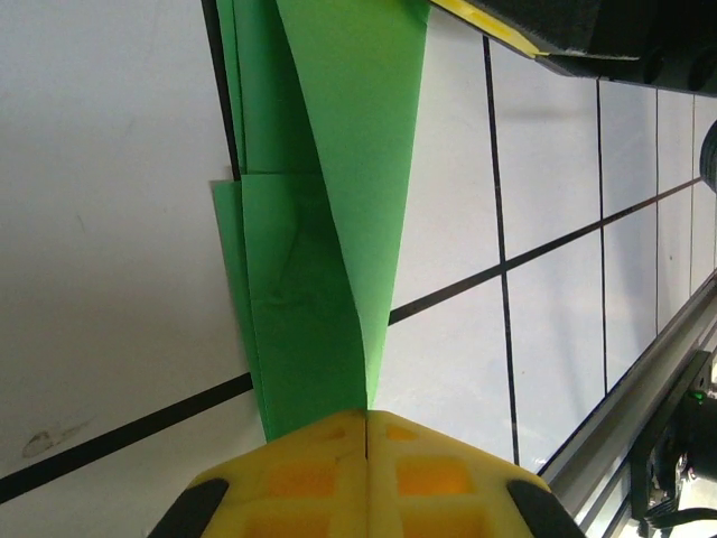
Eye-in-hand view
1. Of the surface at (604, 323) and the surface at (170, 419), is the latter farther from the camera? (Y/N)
N
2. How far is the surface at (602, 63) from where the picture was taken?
10 cm
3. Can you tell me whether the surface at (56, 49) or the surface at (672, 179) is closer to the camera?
The surface at (56, 49)
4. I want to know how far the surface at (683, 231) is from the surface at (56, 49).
42 cm
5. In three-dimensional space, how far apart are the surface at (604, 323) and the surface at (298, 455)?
23 cm
